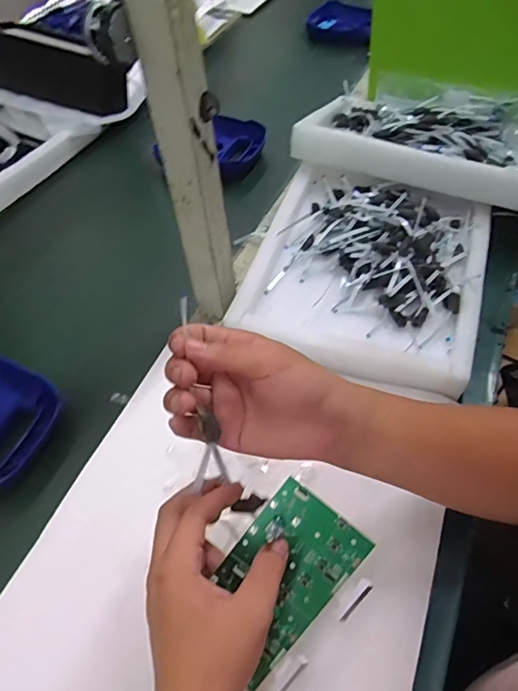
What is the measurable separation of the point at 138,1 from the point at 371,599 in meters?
0.530

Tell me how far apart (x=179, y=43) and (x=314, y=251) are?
12.16 inches

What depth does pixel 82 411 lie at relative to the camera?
0.836 meters

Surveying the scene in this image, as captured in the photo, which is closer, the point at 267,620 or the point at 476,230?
the point at 267,620

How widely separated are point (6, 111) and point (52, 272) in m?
0.337

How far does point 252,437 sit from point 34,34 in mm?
818

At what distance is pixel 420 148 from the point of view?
69.3 centimetres

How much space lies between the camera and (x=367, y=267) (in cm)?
63.2

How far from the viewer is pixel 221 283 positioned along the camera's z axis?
24.35 inches

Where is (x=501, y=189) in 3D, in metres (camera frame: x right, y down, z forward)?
(0.322, -0.206, 0.642)

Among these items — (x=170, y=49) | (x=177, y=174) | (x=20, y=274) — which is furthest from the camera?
(x=20, y=274)

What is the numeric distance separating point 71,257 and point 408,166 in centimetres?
53.9

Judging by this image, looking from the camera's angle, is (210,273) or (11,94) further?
(11,94)

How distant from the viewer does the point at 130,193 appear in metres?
0.830

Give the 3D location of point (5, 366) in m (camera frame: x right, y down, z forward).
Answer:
(-0.294, 0.025, 0.607)

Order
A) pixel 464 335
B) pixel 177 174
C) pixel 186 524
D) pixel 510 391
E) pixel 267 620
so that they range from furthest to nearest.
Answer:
pixel 510 391, pixel 464 335, pixel 177 174, pixel 186 524, pixel 267 620

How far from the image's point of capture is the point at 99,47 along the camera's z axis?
412 mm

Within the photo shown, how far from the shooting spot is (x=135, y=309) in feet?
2.785

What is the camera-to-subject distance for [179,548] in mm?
333

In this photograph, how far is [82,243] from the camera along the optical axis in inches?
32.79

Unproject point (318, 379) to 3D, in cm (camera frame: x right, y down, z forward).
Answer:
(4.3, 2.5, 35.5)

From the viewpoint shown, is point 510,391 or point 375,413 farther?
point 510,391

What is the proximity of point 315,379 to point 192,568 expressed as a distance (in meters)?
0.150
